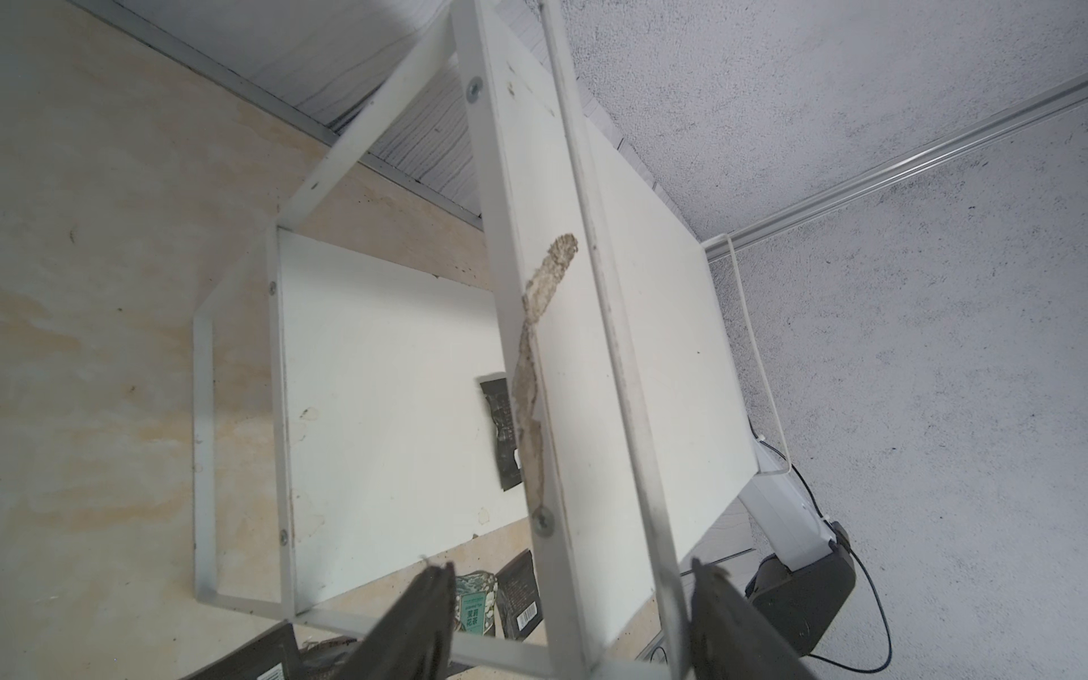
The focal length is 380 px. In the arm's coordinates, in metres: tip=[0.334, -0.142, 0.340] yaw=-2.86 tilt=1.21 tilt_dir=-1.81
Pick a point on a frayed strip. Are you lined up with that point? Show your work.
Frayed strip: pixel (525, 383)
Going straight down, the gripper lands at: (557, 576)
Offset right in the picture ~ -0.014 m
Offset up in the picture ~ 0.044 m
Picture right, in the arm's axes = (cos(yaw), sin(yaw)) = (cos(-2.86), sin(-2.86)) = (-0.961, -0.278)
Picture up, in the arm's axes = (-sin(yaw), cos(yaw)) = (0.278, -0.961)
Move = offset right * picture right + offset up * picture up = -0.014 * (-0.961, -0.278) + 0.044 * (0.278, -0.961) = (0.026, -0.038) m
Goal = tip + move = (0.334, -0.142) + (0.026, -0.038) = (0.360, -0.180) m
Distance to move = sqrt(0.026**2 + (-0.038)**2) = 0.046 m
Lined up (within 0.02 m)? 0.046 >= 0.02, so no
